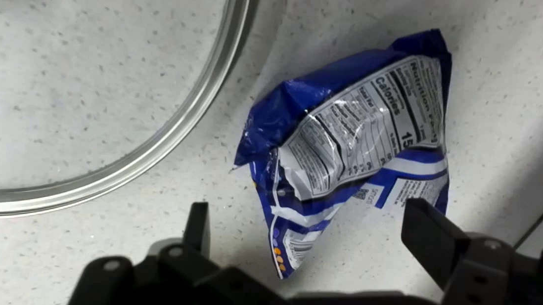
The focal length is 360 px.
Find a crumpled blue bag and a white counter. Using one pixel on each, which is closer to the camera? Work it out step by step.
Crumpled blue bag: at (354, 133), depth ≈ 19.5 cm
White counter: at (43, 257), depth ≈ 24.4 cm
Comparison: 19.5 < 24.4
Closer to the camera: crumpled blue bag
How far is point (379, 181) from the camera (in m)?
0.211
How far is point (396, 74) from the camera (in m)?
0.184
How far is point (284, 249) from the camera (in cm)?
23.2
